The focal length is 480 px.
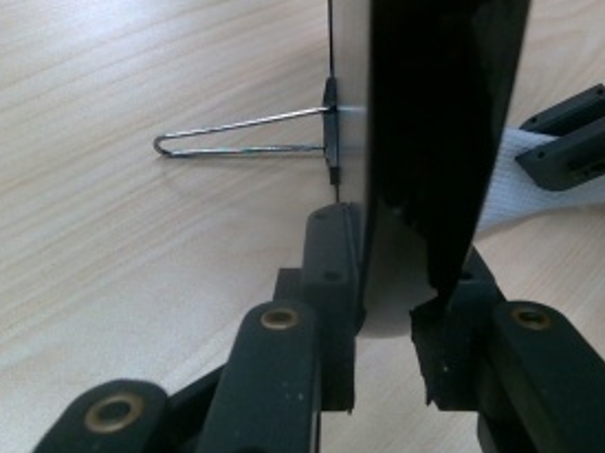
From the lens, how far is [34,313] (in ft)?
0.546

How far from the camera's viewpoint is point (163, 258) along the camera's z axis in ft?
0.595

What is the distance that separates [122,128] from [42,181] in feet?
0.123

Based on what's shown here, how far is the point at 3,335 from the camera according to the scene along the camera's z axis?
162 millimetres

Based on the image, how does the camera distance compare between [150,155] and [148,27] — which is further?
[148,27]

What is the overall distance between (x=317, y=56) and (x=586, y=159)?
0.135 metres

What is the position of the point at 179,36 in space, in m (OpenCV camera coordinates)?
(-0.060, -0.093, 0.234)

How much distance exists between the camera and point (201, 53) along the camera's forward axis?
231 mm

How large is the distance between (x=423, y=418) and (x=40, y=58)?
0.719 ft

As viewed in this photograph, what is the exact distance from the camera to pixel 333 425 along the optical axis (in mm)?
161

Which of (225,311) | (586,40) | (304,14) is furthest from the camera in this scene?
(586,40)

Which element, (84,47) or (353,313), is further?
(84,47)

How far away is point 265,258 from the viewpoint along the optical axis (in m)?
0.186

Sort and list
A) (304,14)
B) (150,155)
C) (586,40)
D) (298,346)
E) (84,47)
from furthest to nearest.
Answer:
1. (586,40)
2. (304,14)
3. (84,47)
4. (150,155)
5. (298,346)

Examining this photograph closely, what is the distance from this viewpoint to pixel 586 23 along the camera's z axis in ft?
0.938

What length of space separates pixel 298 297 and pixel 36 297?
126mm

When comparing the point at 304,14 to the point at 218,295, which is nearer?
the point at 218,295

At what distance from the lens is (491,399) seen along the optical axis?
0.240ft

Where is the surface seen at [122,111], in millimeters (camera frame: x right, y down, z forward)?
(-78, -50, 209)

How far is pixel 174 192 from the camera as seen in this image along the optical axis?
195mm

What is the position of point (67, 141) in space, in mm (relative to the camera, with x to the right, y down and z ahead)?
(-96, -35, 199)

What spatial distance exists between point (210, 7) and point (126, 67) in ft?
0.189

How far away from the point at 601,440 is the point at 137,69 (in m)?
0.224
